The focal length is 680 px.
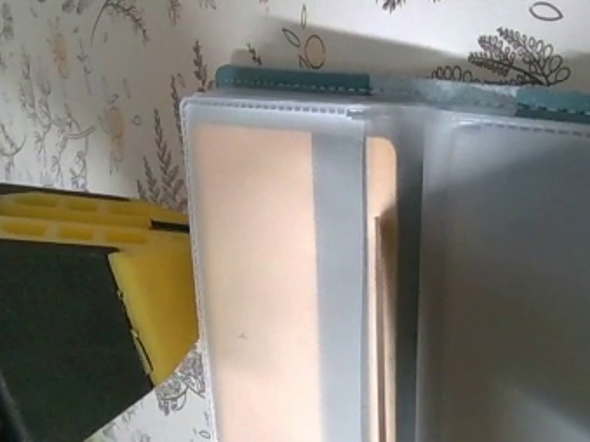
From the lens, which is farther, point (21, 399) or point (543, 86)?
point (21, 399)

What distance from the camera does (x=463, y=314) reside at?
11.1 cm

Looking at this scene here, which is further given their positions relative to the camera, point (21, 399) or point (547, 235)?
point (21, 399)

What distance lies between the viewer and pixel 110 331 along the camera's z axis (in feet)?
0.53

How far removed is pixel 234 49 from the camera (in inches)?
7.32

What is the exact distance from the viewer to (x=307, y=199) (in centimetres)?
13.3

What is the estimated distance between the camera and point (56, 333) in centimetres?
15.8

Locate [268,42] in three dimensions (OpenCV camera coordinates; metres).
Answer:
(-0.006, -0.043, 0.172)

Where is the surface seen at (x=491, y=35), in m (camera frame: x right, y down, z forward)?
(0.034, -0.032, 0.116)

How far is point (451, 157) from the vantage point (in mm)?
110

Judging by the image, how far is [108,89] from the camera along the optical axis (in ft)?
0.86

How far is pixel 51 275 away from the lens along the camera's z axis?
0.509 ft

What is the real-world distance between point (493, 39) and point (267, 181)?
0.170 ft

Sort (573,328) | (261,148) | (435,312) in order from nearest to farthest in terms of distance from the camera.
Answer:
(573,328)
(435,312)
(261,148)

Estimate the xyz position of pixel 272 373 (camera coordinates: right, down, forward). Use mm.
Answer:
(-5, 34, 151)

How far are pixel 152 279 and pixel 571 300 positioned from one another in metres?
0.10

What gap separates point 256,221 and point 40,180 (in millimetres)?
245

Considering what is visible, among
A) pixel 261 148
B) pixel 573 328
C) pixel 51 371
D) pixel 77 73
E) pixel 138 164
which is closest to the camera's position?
pixel 573 328

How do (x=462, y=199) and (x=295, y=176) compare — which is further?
(x=295, y=176)

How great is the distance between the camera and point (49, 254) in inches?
6.08

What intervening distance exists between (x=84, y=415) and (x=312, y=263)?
0.07 m

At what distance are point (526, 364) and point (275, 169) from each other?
62mm
